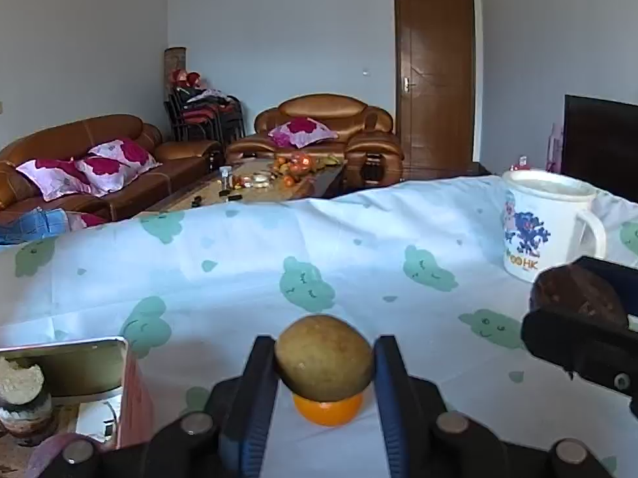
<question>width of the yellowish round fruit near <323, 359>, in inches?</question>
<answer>1.1 inches</answer>
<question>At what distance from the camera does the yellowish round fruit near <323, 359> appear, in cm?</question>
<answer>10.4 centimeters</answer>
